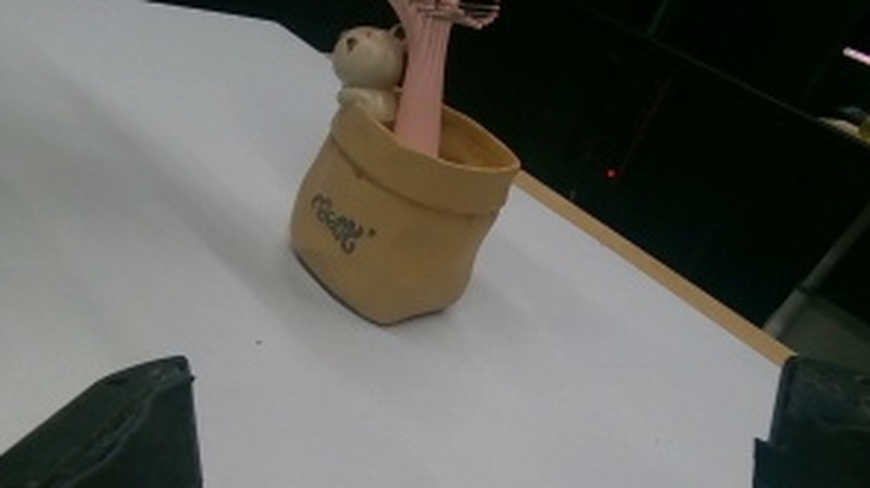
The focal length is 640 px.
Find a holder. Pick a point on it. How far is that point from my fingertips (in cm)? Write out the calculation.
Where the fingertips would meet: at (478, 377), depth ~ 11.2 cm
Holder: at (395, 207), depth ~ 24.3 cm
Ahead = object depth - fingertip depth = 24.3 - 11.2 = 13.1 cm
Right of the fingertips ~ -2.1 cm
Down from the fingertips ~ -5.7 cm
Total distance = sqrt(ahead**2 + right**2 + down**2) = sqrt(13.1**2 + (-2.1)**2 + (-5.7)**2) = 14.4 cm
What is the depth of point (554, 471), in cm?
23.6
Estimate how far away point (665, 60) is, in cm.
109.4
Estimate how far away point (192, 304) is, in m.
0.241
